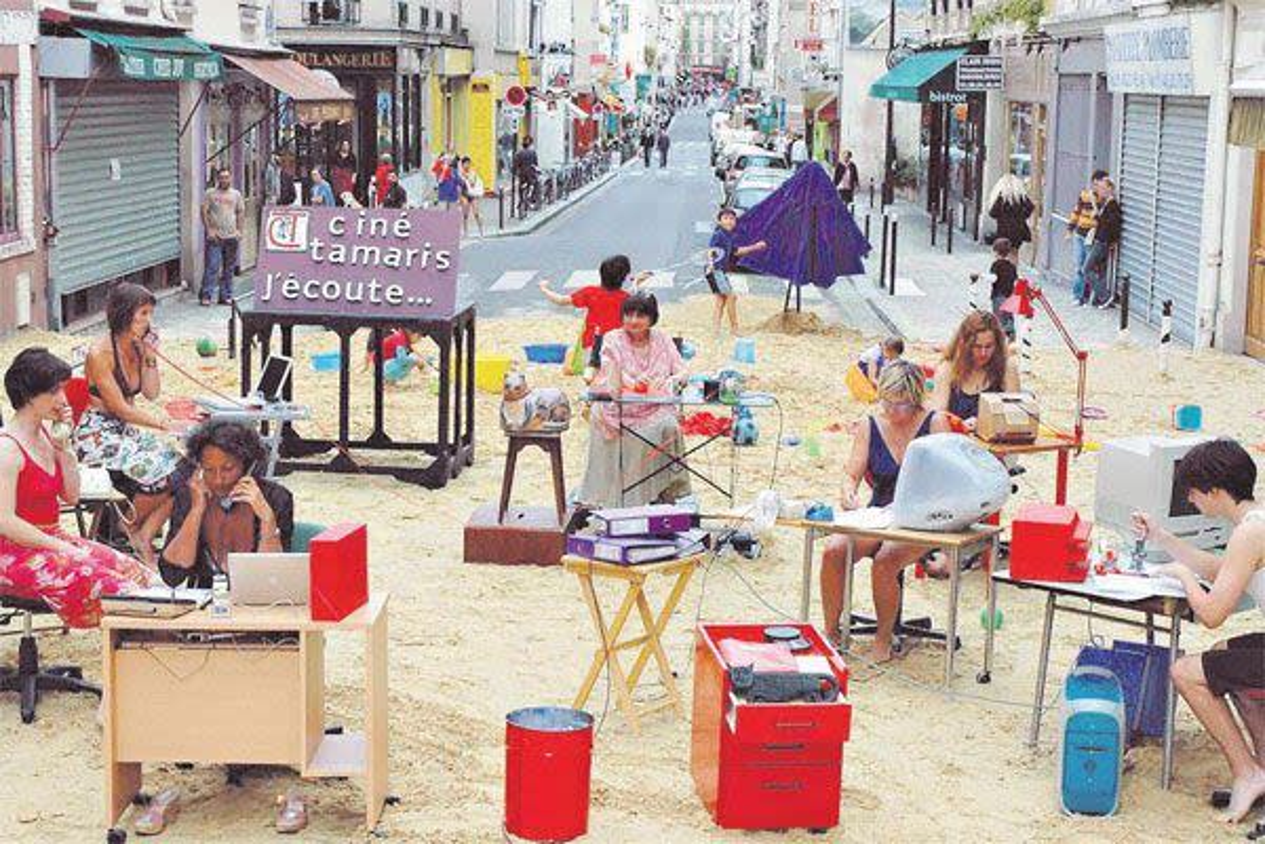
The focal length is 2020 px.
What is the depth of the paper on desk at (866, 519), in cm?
935.2
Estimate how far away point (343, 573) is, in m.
7.113
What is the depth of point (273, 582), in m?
7.230
